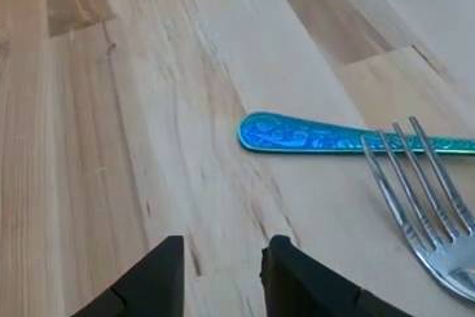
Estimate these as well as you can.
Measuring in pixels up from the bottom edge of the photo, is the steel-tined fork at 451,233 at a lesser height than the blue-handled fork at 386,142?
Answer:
yes
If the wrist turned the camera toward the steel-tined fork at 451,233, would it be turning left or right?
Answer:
right
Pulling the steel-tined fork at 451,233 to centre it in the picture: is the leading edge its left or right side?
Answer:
left
